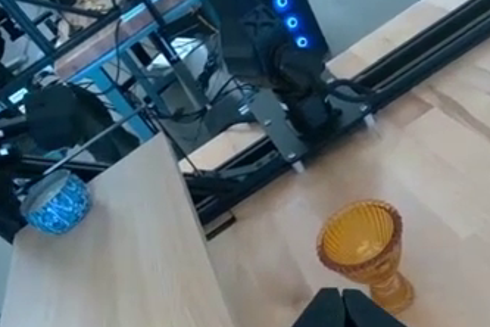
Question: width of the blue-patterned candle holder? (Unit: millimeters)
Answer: 60 millimeters

